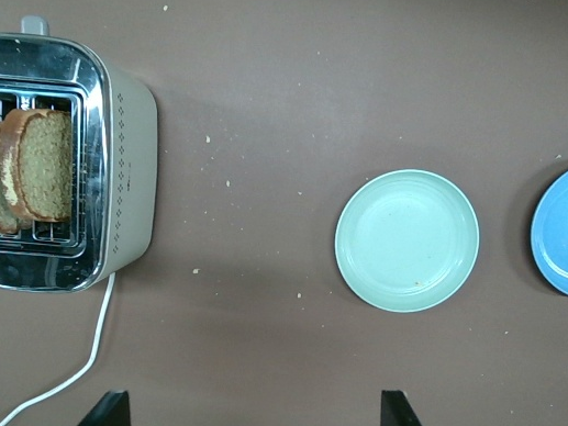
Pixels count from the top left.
Q1. What planar nudge makes the fingers point straight at the bread slice at pixel x=36, y=135?
A1. Shift 8 inches to the left and 5 inches up.

Q2. The gripper needs to line up with the toaster at pixel x=2, y=71; what side-to-side move does that take?
A2. Something like 10 inches to the left.

Q3. Give me the range from the camera to the bread slice at pixel x=36, y=135.
A3. It's roughly 15 inches from the lens.

Q4. how far do I still have to push forward to be even with the toaster at pixel x=2, y=71
A4. That'd be 10 inches.

